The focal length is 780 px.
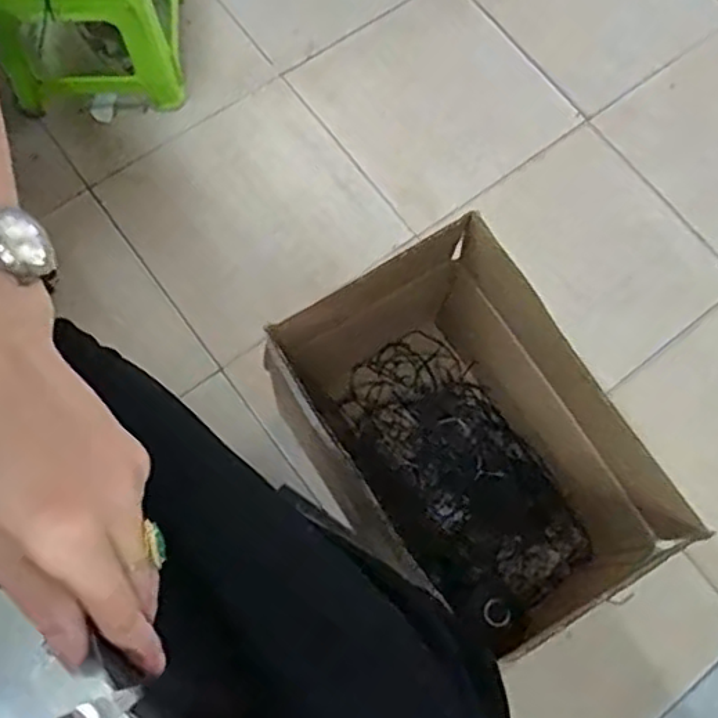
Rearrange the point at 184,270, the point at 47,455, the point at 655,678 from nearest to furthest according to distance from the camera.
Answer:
the point at 47,455, the point at 655,678, the point at 184,270

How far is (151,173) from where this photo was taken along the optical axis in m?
1.43

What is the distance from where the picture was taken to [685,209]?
1393 millimetres

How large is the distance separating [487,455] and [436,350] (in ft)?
0.61

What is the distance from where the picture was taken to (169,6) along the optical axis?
140.2 centimetres

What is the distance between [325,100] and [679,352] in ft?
2.54

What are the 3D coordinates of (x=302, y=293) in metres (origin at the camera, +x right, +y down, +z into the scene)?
(-0.099, -0.114, 1.366)

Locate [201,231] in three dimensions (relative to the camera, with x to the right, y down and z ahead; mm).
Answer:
(-282, -228, 1398)

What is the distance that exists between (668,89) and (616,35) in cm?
13.9

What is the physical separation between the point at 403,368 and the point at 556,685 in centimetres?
52.3

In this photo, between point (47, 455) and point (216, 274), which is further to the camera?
point (216, 274)

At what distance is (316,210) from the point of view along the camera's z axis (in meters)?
1.40

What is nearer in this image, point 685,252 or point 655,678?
point 655,678

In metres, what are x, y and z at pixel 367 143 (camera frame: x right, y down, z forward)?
(0.015, -0.391, 1.411)

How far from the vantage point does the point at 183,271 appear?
53.84 inches

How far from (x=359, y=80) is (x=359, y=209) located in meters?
0.27

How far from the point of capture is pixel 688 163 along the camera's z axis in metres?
1.40

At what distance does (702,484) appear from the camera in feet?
4.11

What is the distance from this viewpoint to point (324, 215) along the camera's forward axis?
1.40 meters

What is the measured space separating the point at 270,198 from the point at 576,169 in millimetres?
566

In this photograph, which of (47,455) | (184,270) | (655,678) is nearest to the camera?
(47,455)

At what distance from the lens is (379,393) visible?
1.24 meters

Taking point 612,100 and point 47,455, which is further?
point 612,100
